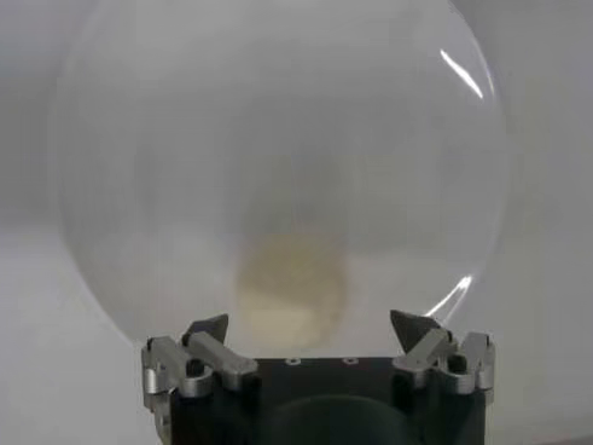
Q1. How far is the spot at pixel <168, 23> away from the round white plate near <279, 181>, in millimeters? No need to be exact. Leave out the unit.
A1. 121

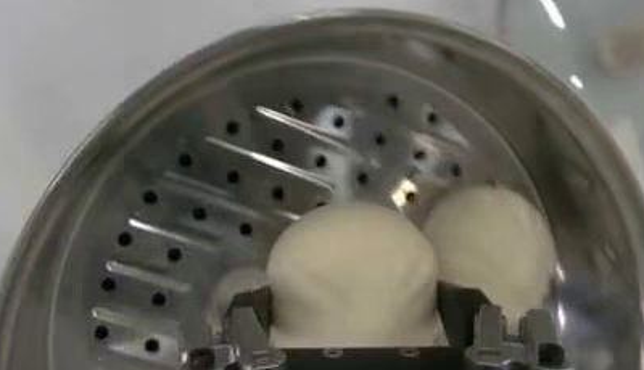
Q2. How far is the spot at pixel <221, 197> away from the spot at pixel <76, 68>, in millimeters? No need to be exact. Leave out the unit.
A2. 193

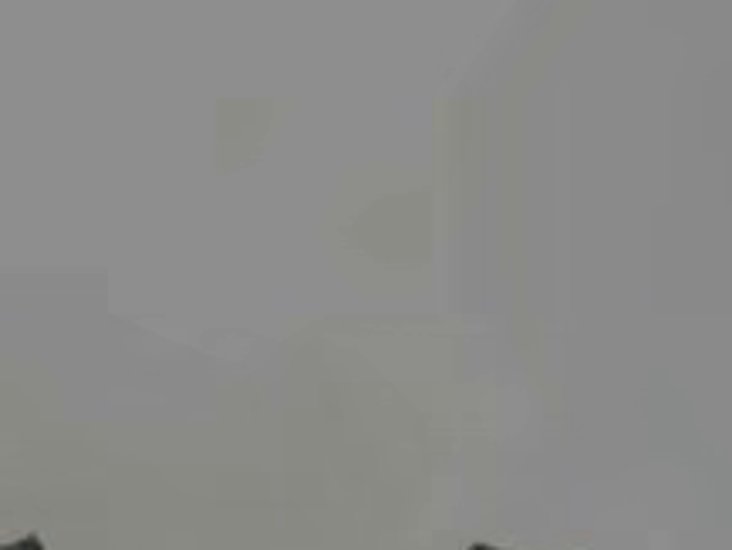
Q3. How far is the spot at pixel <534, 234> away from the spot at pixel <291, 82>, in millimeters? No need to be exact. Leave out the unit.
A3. 177

